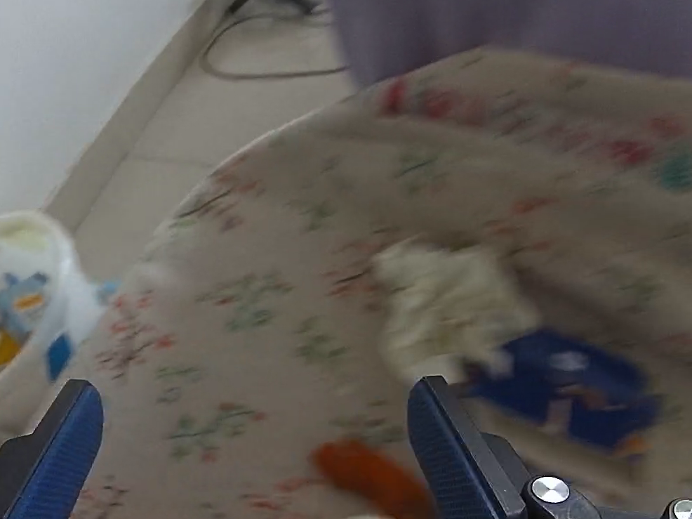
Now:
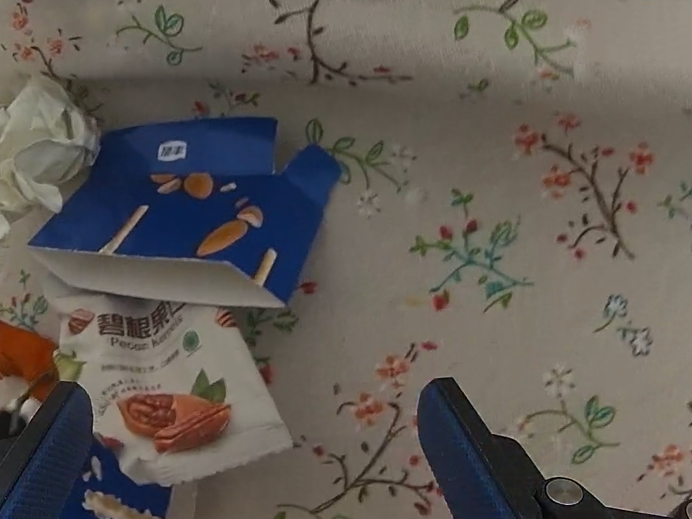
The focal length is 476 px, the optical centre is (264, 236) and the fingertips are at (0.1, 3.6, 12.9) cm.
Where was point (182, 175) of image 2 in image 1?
[584, 384]
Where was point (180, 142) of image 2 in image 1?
[582, 355]
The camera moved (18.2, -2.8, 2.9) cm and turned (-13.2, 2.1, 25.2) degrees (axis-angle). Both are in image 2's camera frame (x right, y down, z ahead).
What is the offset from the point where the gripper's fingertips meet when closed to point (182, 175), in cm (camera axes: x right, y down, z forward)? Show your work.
In image 1: (584, 384)
Lens distortion: too large to triangulate
Estimated depth ≈ 17.7 cm
Right of the camera = (x − centre x) × depth / focal length = (182 − 264) × 17.7 / 476 = -3.0 cm
Down from the camera = (y − centre y) × depth / focal length = (175 − 236) × 17.7 / 476 = -2.3 cm
From the fingertips = (right, down, depth) − fingertips = (-3.0, -2.3, 17.7) − (0.1, 3.6, 12.9) = (-3.1, -5.9, 4.8) cm
Would the fingertips close on that exact spot? no
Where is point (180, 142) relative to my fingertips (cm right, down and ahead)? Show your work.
In image 1: (582, 355)
Lens distortion: too large to triangulate
Estimated depth ≈ 18.1 cm
Right of the camera ≈ -3.3 cm
Down from the camera ≈ -3.7 cm
From the fingertips = (right, down, depth) − fingertips = (-3.3, -3.7, 18.1) − (0.1, 3.6, 12.9) = (-3.4, -7.3, 5.2) cm
Would the fingertips close on that exact spot? no
